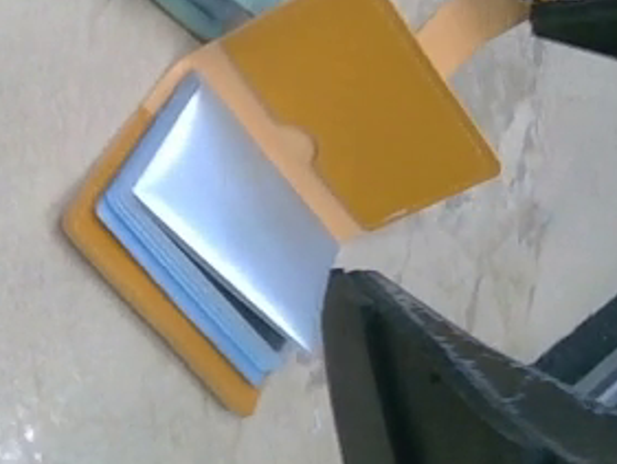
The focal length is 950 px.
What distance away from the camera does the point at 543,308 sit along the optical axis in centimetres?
51.3

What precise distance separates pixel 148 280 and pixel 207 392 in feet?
0.170

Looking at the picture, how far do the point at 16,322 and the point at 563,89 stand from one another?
0.357m

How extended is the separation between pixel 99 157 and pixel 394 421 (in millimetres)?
222

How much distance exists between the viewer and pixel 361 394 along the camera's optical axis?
13.1cm

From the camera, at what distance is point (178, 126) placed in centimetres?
33.3

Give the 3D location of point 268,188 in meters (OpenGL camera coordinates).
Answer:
(-0.016, 0.017, -0.363)

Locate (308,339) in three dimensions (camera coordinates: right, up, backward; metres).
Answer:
(-0.002, -0.039, -0.363)

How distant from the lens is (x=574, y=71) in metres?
0.556

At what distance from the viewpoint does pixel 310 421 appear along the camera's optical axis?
38.6 cm

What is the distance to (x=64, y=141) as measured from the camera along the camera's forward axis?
1.011 ft

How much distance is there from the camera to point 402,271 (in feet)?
1.421

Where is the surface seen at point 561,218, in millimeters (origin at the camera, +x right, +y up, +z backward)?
(130, 9, -532)

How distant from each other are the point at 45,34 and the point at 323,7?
0.096 metres

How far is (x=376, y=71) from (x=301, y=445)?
5.78 inches

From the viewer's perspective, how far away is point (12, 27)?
0.296 metres

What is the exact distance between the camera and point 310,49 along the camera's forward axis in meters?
0.339

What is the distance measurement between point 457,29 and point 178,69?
102 mm
